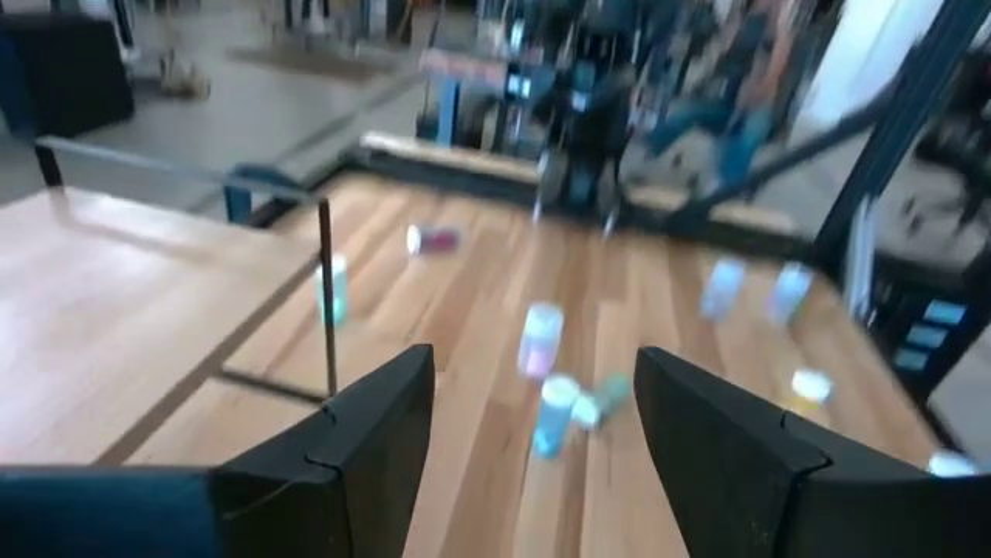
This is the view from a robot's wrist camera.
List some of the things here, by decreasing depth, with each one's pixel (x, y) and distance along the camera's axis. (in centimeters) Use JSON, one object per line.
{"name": "red can", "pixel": [421, 239], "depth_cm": 61.3}
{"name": "light blue bottle", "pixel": [720, 292], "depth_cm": 56.2}
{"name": "pink bottle", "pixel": [544, 326], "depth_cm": 43.0}
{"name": "green bottle", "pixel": [589, 411], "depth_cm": 41.5}
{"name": "yellow bottle", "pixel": [810, 389], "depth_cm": 40.2}
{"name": "light blue bottle", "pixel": [559, 394], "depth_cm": 35.9}
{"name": "wooden shelf", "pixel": [113, 310], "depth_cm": 24.9}

